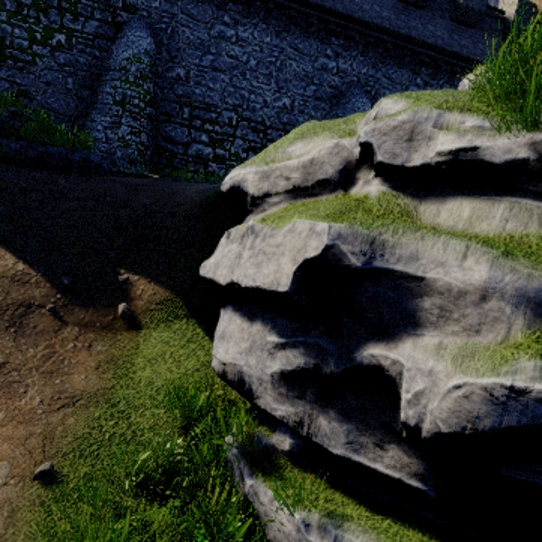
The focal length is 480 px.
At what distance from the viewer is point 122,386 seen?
795 centimetres

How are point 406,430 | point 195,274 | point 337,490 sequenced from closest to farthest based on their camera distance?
point 406,430
point 337,490
point 195,274

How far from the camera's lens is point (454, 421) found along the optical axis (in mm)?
4372

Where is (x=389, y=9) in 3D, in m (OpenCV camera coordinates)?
(5.18, -11.82, 22.86)

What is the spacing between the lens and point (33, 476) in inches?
228

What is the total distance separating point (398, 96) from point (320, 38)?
18.0 meters

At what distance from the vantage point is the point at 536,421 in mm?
4119

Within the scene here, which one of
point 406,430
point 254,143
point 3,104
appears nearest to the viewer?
point 406,430

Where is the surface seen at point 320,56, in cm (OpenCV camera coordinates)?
(209, -977, 2255)

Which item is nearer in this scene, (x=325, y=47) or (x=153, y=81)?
(x=153, y=81)

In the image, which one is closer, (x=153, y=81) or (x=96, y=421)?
(x=96, y=421)

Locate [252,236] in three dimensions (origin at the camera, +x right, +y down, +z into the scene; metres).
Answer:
(-0.26, -0.42, 5.86)

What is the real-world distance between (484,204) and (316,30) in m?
19.8

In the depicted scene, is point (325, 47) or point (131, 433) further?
point (325, 47)

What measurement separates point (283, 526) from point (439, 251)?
3.68 metres

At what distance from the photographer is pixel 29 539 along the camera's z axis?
5.12m

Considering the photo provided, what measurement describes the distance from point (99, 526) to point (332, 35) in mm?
22580

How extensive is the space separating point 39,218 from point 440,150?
29.6ft

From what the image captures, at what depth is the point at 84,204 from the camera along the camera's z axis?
1182 centimetres

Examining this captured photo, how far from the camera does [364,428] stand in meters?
5.49

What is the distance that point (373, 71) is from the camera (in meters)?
23.7

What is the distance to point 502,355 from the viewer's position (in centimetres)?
433

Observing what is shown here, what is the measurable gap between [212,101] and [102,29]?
17.2 ft
